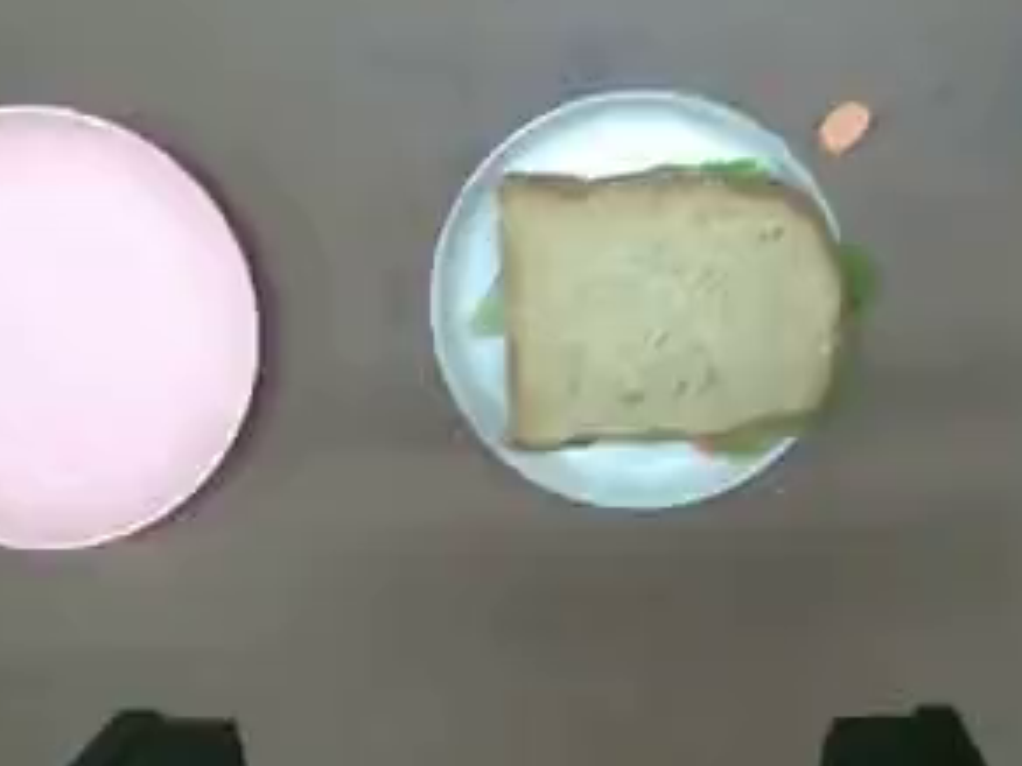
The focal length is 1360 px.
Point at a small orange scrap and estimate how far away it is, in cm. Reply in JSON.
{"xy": [845, 124], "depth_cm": 60.7}
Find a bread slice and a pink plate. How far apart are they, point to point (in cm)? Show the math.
Bread slice: at (673, 295), depth: about 55.8 cm
Pink plate: at (36, 299), depth: about 61.8 cm
Difference across the image: about 28.9 cm
Depth difference = 61.8 - 55.8 = 6.0 cm
Straight-line distance = sqrt(difference across the image^2 + depth difference^2) = sqrt(28.9^2 + 6.0^2) = 29.5 cm
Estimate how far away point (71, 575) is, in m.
0.638
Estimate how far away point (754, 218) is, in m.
0.557
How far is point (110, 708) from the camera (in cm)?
64.0
